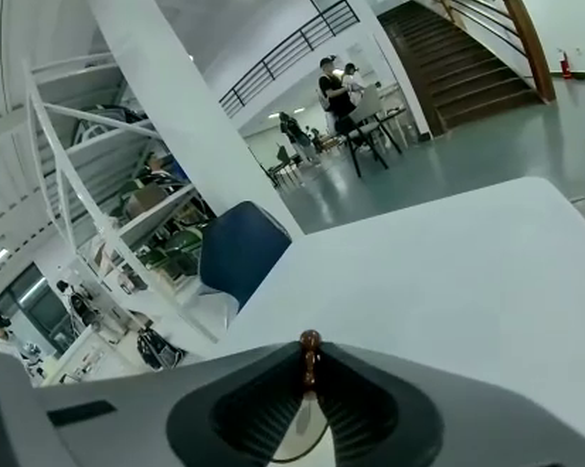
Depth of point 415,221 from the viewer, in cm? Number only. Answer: 37
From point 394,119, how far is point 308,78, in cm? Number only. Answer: 424
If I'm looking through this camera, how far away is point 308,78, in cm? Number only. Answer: 515
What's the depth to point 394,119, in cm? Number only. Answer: 215
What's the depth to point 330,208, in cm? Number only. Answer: 199
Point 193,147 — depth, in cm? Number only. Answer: 97
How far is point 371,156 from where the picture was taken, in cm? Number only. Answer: 269
